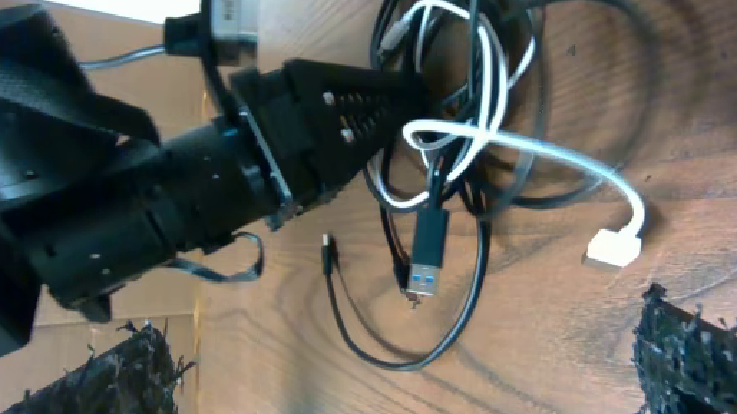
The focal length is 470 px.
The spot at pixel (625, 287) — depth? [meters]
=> 0.165m
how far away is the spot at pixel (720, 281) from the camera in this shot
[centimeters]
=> 13.8cm
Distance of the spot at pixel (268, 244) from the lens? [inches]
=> 21.7in
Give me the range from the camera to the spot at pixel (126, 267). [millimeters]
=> 208mm
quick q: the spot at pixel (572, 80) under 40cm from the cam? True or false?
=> true
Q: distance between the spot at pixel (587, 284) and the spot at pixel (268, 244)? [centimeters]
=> 42.3cm
